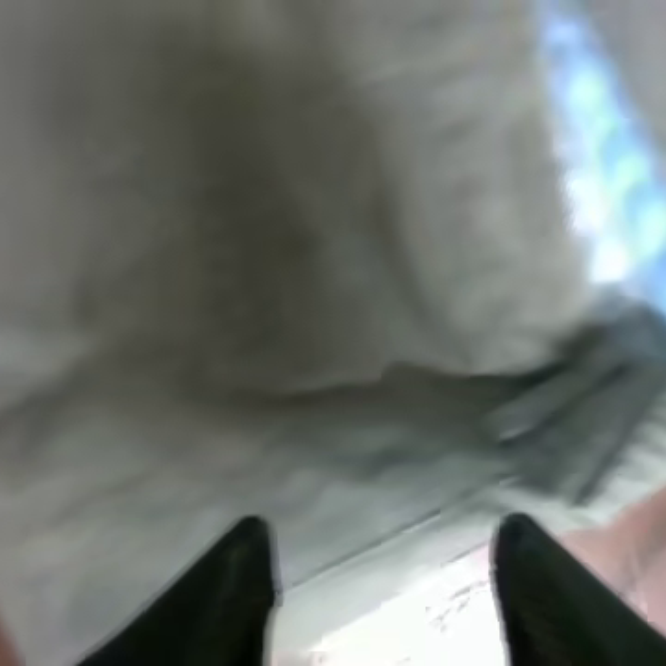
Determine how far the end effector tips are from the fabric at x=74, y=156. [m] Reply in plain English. Approximately 0.172 metres.
